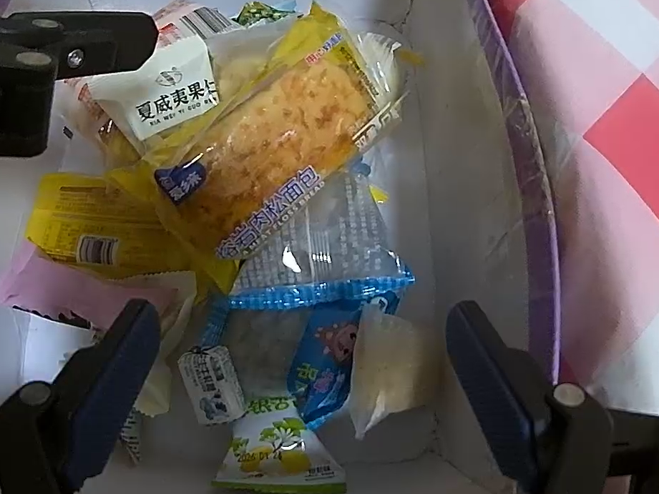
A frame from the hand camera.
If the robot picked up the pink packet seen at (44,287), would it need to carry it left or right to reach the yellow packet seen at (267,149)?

right

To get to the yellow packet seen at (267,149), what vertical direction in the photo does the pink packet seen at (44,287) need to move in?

up

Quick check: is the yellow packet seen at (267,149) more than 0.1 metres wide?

no

